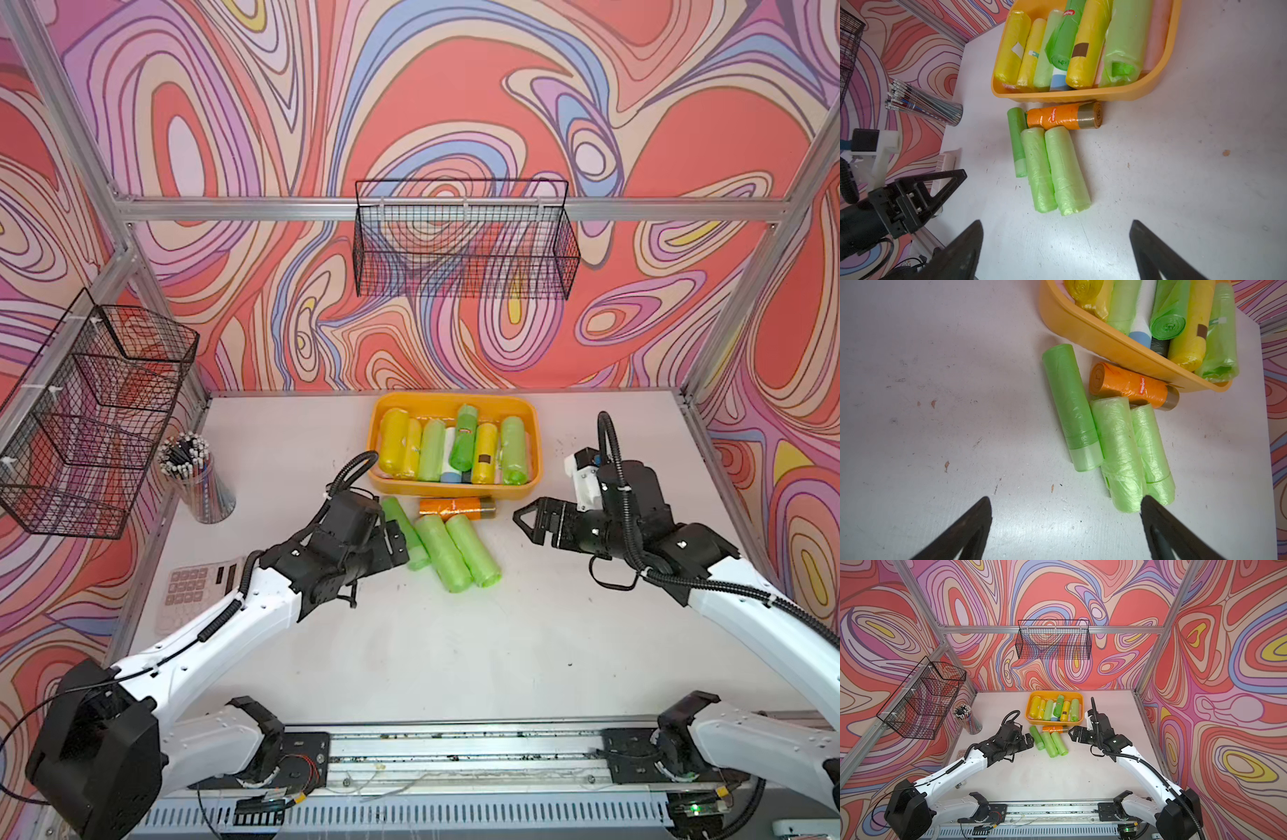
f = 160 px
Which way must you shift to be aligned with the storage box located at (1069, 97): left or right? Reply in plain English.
Relative to my fingers, the storage box located at (1069, 97) is on my right.

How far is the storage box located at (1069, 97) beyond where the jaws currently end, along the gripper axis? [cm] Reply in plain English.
For the fingertips to be even with the storage box located at (1069, 97), the arm must advance 19.6 cm.

